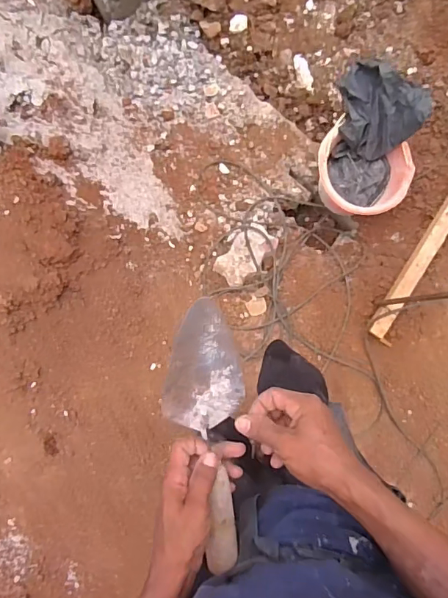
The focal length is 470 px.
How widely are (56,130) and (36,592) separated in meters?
1.22

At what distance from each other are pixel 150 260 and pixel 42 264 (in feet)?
1.02

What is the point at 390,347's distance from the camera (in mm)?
1209

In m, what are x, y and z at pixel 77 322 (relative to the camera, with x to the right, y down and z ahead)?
(-0.375, 0.059, 1.203)

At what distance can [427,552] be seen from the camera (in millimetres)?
373

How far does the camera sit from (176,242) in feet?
4.53

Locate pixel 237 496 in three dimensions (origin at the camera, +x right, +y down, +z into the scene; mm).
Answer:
(20, 291, 695)

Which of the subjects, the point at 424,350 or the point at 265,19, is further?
the point at 265,19

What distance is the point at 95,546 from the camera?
4.135 ft

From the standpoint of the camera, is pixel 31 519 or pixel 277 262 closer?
pixel 31 519

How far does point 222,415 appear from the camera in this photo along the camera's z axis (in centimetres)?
50.6

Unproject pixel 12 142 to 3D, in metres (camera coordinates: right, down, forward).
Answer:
(-0.528, -0.390, 1.171)

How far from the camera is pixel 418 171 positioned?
4.844ft

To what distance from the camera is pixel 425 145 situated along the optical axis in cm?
147.7

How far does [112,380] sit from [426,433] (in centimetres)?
86.5

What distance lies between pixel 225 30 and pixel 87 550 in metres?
1.63

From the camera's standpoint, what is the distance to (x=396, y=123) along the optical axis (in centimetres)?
127.5

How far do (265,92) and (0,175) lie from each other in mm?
894

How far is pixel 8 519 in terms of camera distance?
3.833 feet

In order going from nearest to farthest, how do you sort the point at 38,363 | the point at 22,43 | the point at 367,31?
the point at 38,363, the point at 22,43, the point at 367,31

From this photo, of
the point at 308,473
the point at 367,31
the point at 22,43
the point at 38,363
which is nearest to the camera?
the point at 308,473

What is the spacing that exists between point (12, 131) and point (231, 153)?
64.8 cm

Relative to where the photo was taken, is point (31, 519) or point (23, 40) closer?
point (31, 519)
